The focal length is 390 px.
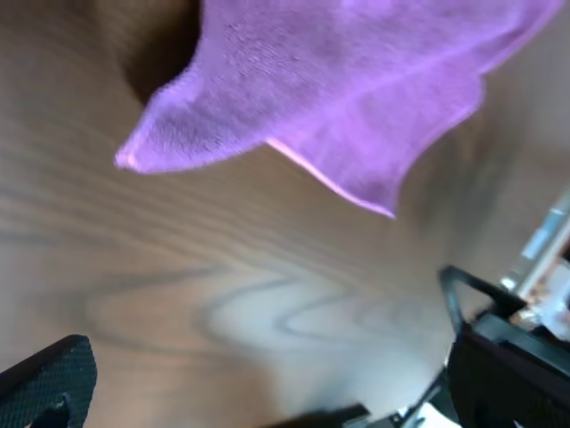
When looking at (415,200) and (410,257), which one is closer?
(415,200)

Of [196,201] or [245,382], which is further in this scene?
[245,382]

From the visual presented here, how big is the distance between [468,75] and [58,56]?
0.31 meters

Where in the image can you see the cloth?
(358, 96)

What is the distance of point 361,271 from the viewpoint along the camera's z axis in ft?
1.32

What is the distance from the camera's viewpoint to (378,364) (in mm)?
589

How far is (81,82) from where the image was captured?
0.15 m

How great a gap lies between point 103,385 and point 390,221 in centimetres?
28.5

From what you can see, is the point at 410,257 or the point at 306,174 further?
the point at 410,257

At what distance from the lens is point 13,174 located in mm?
154

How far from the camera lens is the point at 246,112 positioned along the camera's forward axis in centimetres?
18.6

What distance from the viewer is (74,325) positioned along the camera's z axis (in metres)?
0.21

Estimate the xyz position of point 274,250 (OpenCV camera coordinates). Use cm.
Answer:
(-0.8, 2.8, 29.3)

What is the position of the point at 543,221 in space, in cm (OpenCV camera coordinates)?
(54.0, 1.6, 83.0)

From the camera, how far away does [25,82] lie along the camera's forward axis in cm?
14.3

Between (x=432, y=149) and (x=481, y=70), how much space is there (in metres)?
0.08

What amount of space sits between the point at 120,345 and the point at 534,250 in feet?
3.48

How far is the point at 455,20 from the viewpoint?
27.6 cm
